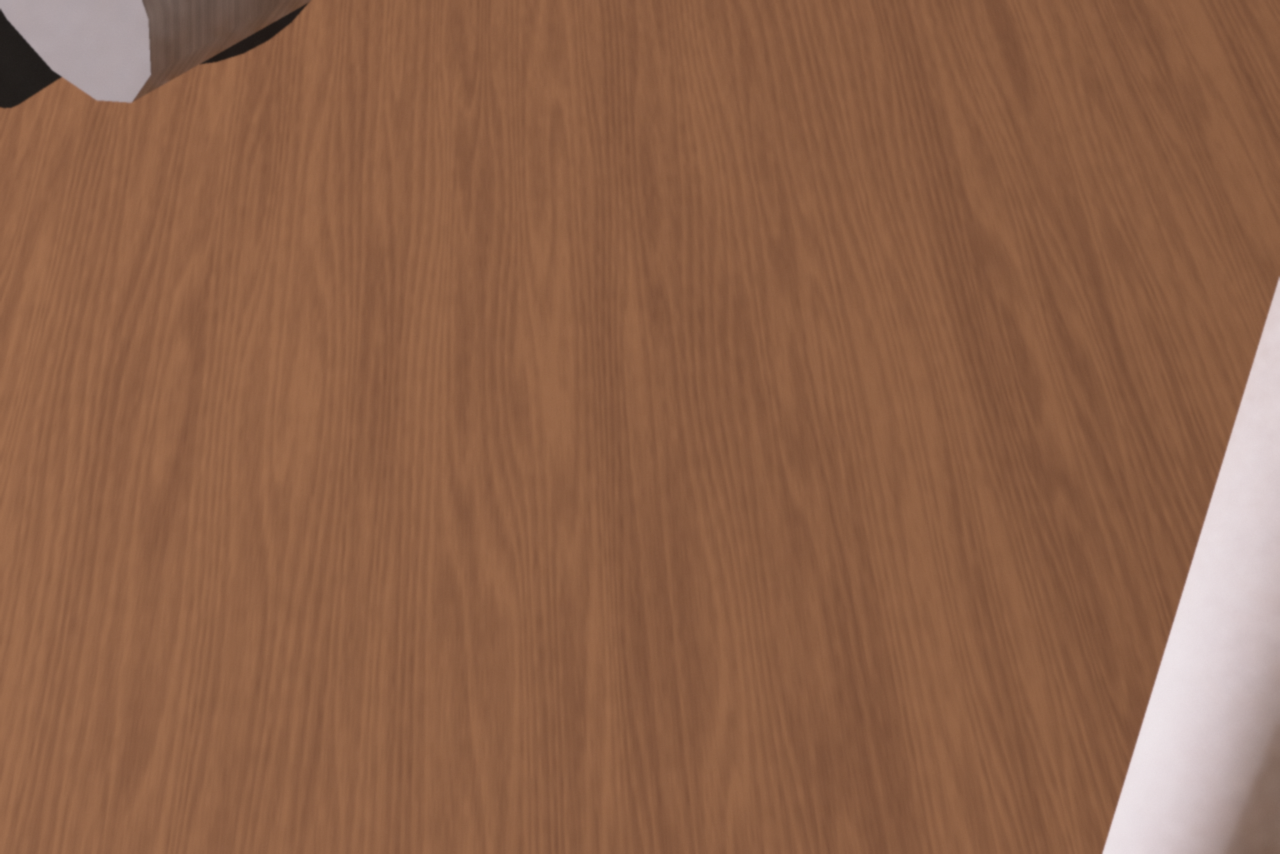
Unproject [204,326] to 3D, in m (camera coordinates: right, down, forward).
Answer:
(-0.206, -0.048, 0.846)

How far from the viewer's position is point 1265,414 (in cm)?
34.7

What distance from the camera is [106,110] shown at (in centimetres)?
95.5

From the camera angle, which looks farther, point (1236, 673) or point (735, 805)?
point (735, 805)

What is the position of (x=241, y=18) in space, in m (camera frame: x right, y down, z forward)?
(-0.065, -0.067, 0.291)

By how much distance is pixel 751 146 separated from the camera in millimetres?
944

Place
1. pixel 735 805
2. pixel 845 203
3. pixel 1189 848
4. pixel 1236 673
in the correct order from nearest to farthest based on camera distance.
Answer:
pixel 1236 673 < pixel 1189 848 < pixel 735 805 < pixel 845 203

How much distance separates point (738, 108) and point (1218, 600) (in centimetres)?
62.4

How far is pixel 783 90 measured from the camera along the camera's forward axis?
977 mm

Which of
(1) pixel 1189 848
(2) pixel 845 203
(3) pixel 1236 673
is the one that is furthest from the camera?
(2) pixel 845 203

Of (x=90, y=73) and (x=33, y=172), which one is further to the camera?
(x=33, y=172)

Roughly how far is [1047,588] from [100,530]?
0.402 m

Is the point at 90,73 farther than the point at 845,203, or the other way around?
the point at 845,203

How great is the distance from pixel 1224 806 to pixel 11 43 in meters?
0.338

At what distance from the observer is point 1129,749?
0.697 meters

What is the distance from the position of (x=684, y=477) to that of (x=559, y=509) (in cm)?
5.8

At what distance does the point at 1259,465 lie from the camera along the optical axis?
13.93 inches

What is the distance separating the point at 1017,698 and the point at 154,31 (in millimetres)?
520

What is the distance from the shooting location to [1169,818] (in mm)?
435

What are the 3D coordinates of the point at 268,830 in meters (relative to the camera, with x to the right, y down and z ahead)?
(-0.139, 0.151, 0.666)

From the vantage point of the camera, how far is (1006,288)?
0.874 metres

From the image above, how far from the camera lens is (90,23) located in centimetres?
28.6
